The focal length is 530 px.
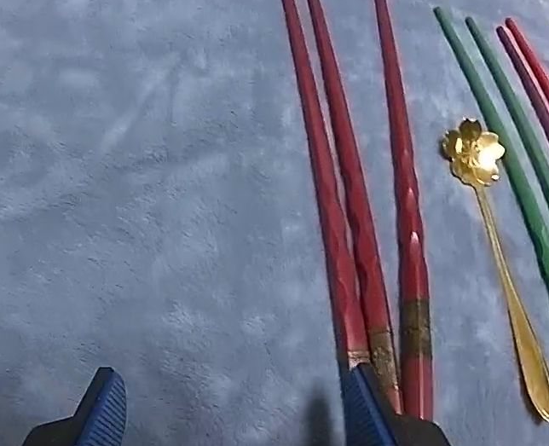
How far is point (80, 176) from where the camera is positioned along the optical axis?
159 mm

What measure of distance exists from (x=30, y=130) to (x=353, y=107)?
0.12m

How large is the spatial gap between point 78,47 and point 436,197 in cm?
15.0

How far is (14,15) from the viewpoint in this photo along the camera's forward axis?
0.637ft

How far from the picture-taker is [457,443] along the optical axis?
0.14 metres

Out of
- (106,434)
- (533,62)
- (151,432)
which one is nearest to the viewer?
(106,434)

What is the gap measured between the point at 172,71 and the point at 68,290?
9.6cm

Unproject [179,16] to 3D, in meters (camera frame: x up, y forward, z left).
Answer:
(0.089, 0.212, 0.040)

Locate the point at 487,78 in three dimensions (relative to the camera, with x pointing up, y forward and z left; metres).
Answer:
(0.072, 0.241, -0.107)

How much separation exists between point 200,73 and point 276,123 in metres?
0.04

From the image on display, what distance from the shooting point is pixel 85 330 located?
0.442ft

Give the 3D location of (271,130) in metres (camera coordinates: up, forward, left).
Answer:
(0.033, 0.187, 0.001)

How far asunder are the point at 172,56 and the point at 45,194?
0.258ft

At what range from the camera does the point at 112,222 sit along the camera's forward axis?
154mm

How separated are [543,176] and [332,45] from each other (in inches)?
4.31

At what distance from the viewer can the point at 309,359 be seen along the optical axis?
0.15 metres

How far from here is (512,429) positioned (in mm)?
147

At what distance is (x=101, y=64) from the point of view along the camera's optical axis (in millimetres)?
187

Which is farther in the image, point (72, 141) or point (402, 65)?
point (402, 65)

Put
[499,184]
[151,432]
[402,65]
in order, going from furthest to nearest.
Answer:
1. [402,65]
2. [499,184]
3. [151,432]

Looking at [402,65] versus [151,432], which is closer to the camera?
[151,432]

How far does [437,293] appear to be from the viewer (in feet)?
0.55

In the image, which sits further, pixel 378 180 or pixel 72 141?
pixel 378 180
